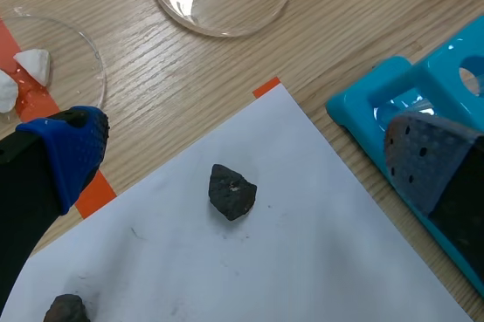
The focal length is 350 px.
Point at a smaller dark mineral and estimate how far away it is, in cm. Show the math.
Location: (231, 192)
Endpoints: (210, 180), (250, 208)
Apparent size = √((250 - 210)² + (208 - 180)²) = 49 px
True size ≈ 2.6 cm
Depth = focal length · true size / apparent size = 350 · 2.6 / 49 = 18.6 cm
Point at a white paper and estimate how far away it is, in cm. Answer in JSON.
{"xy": [315, 255], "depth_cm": 18.3}
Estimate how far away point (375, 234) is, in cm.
18.9
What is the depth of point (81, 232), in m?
0.173
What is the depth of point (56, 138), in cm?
8.7
